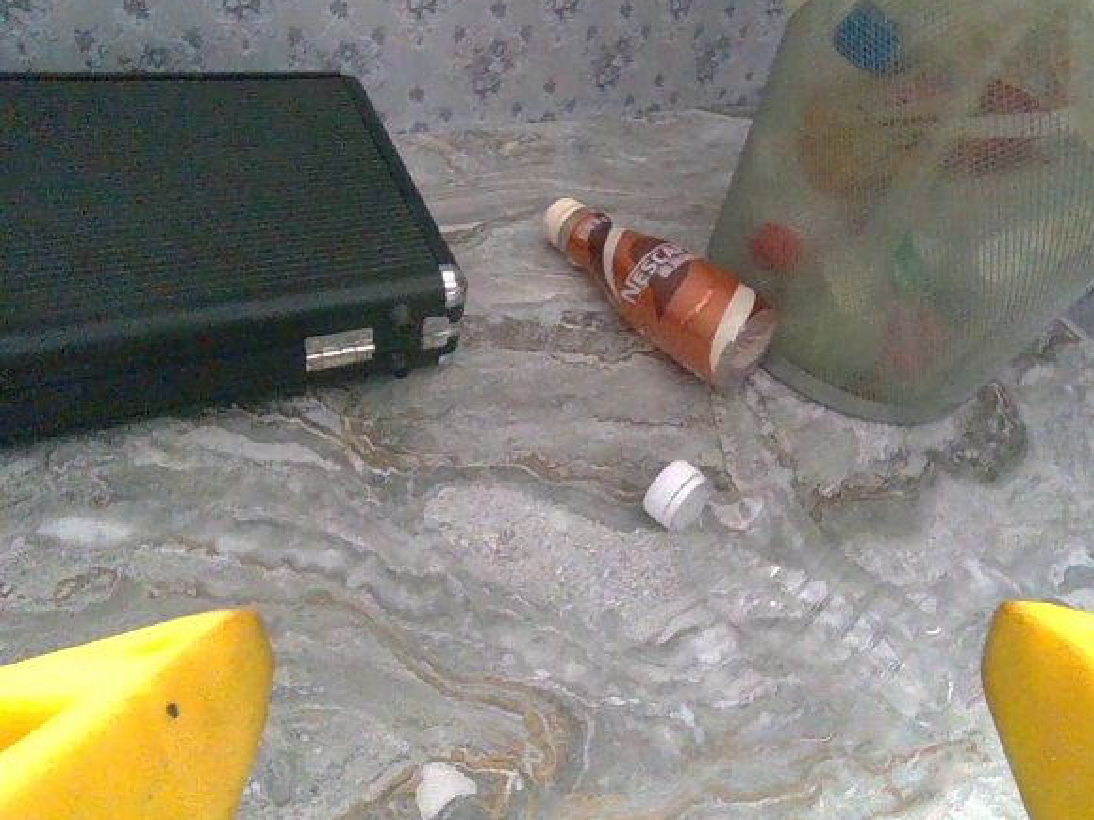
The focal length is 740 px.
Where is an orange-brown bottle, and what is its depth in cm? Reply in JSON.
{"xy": [698, 313], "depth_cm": 41.0}
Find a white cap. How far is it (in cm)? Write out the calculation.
Location: (676, 496)
Endpoints: (658, 520), (698, 470)
Apparent size = √((698 − 658)² + (520 − 470)²) = 64 px
Real size ≈ 3.1 cm
Depth = focal length × real size / apparent size = 740 × 3.1 / 64 = 35.8 cm
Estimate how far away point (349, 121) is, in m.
0.43
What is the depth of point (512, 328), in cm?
44.0
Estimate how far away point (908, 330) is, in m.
0.41
